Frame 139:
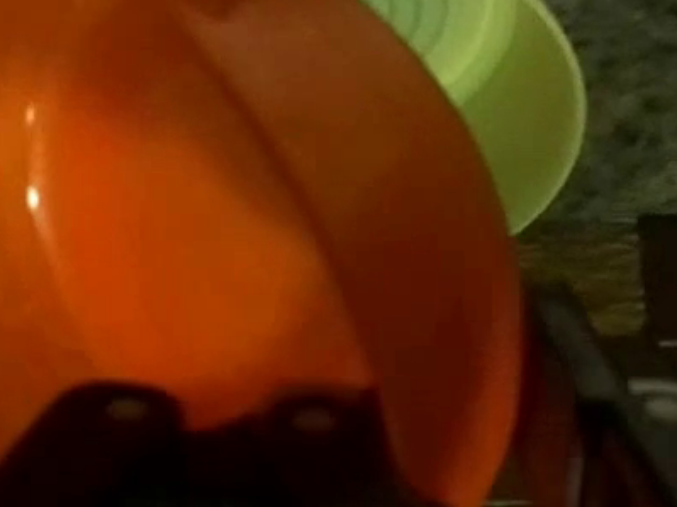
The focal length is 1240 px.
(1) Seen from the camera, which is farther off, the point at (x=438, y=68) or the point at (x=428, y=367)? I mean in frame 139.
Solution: point at (x=438, y=68)
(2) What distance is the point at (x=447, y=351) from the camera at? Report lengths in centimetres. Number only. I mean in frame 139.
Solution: 13.5
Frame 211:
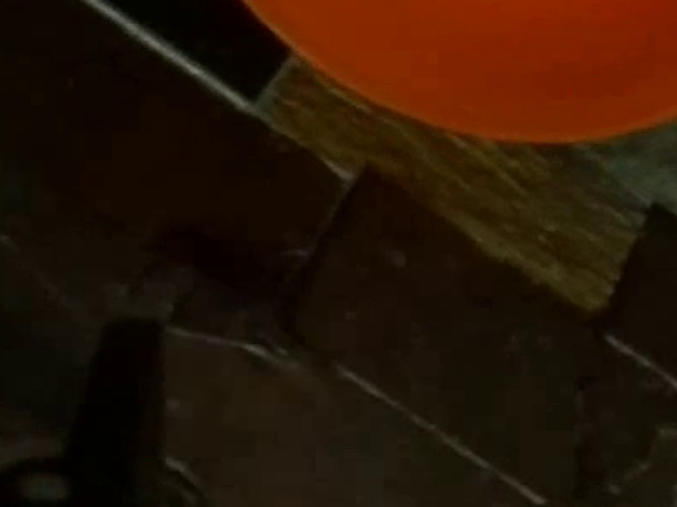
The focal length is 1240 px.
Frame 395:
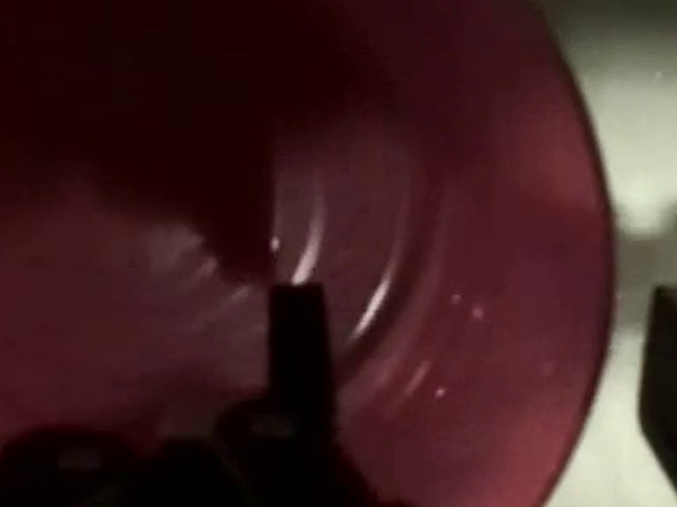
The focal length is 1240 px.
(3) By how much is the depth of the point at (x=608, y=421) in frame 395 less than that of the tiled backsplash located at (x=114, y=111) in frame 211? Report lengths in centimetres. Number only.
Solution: 6.1
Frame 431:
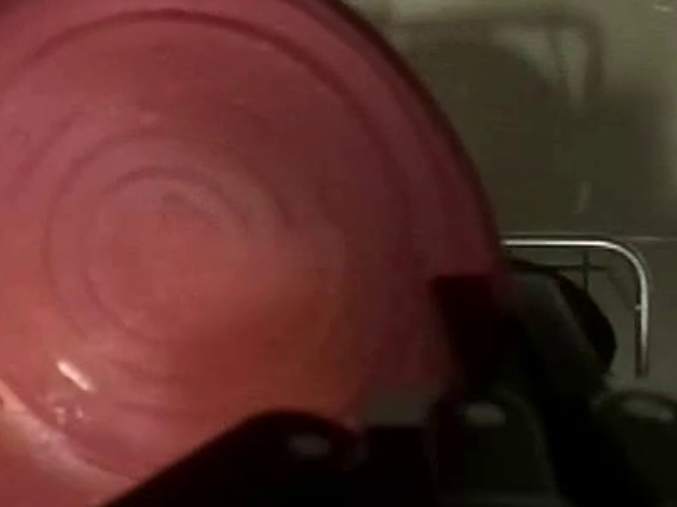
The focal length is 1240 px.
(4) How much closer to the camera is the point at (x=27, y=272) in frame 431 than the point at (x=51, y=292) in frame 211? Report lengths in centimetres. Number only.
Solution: 4.4
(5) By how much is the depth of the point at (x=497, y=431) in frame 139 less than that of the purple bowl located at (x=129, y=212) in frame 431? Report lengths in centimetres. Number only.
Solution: 6.7
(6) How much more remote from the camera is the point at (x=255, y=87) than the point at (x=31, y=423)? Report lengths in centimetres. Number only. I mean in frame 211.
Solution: 5.9
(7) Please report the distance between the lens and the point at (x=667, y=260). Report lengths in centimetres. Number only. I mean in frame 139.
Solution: 36.9
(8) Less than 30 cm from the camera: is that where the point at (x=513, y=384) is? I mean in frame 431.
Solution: Yes.
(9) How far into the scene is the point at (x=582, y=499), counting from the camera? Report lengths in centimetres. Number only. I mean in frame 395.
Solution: 21.8
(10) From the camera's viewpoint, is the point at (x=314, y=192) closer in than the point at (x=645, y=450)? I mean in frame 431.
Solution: No.
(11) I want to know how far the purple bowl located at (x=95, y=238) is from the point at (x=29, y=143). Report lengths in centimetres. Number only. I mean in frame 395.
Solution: 1.7
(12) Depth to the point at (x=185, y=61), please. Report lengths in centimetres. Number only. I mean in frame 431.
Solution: 18.9
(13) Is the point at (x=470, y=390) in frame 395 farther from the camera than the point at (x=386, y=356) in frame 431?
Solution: No.
